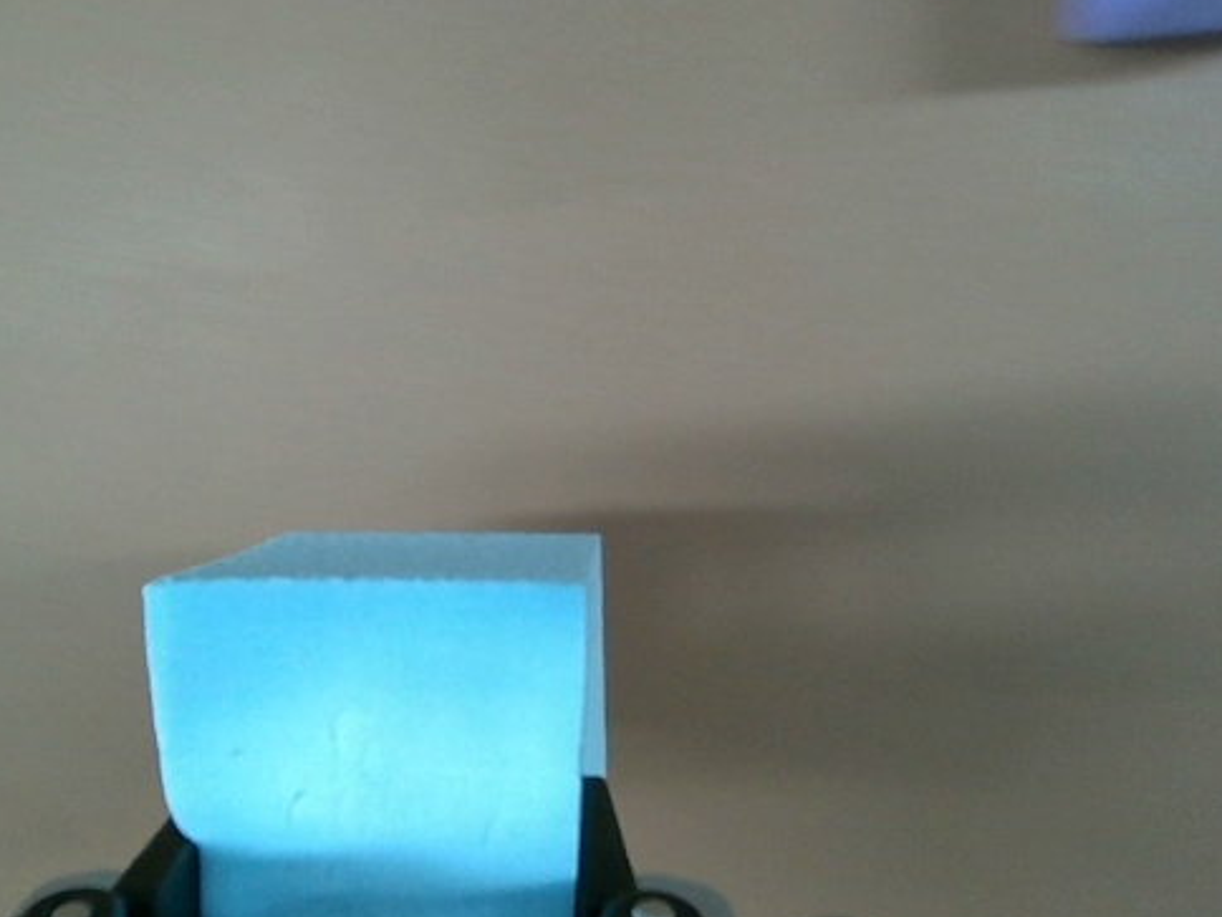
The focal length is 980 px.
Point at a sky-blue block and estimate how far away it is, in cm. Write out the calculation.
Position in the image: (377, 703)
Edges: (167, 795), (579, 795)
Size in pixels = 579 - 167 = 412 px
Physical size ≈ 5.4 cm
Depth = focal length · physical size / size in pixels = 980 · 5.4 / 412 = 12.8 cm
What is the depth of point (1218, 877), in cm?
25.8
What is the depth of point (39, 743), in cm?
28.8
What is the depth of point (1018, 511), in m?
0.251
